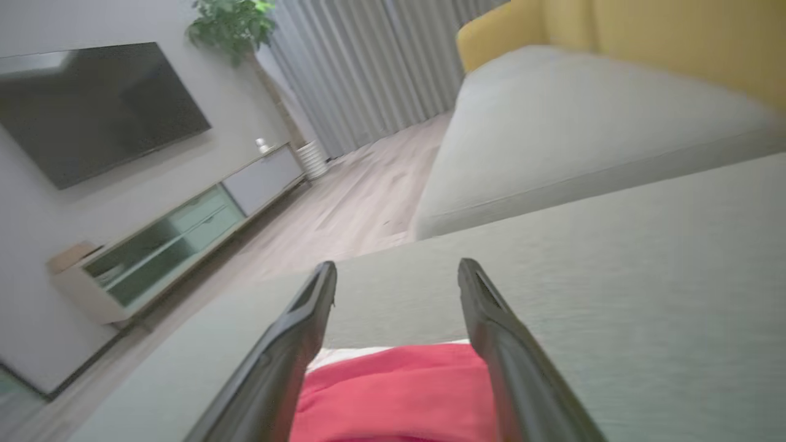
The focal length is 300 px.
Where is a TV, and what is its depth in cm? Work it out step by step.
Location: (92, 104)
Edges: (74, 50), (121, 164)
Apparent size = √((121 − 74)² + (164 − 50)²) = 123 px
Actual size ≈ 75.3 cm
Distance from the camera = focal length × actual size ÷ apparent size = 300 × 75.3 ÷ 123 = 183.7 cm
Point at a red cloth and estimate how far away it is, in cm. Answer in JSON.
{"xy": [399, 393], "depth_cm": 14.8}
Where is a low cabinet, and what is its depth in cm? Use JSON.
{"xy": [172, 245], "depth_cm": 185.8}
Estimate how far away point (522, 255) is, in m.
0.270
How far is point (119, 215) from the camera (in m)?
1.840
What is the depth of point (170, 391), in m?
0.349
